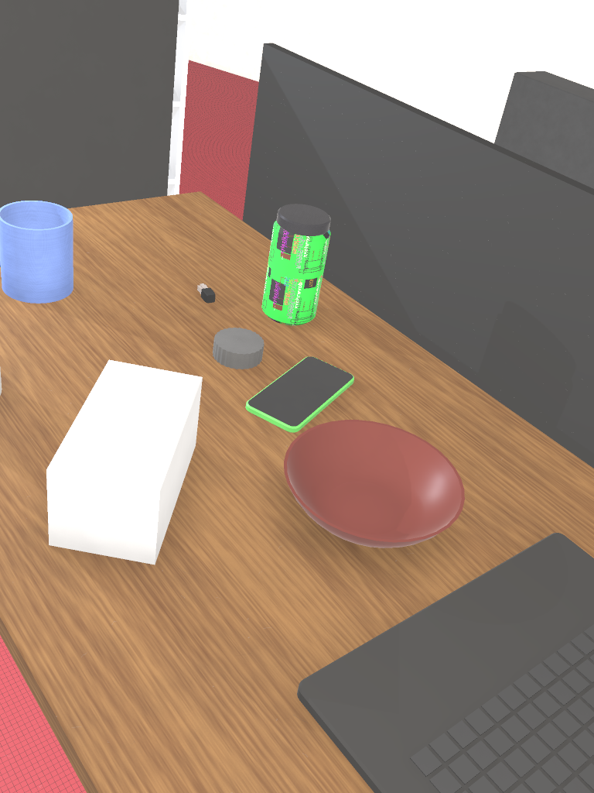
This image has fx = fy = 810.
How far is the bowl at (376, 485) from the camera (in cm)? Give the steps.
Actual size: about 17.0 cm
Edge pixels: (284, 462), (463, 507)
Size in the image = sqrt((463 - 284)^2 + (507 - 462)^2) = 185 px
Distance from the camera = focal length * actual size / size in the image = 810 * 17.0 / 185 = 74.4 cm
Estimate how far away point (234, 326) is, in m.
1.031
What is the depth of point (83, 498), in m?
0.651
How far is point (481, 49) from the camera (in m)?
3.961
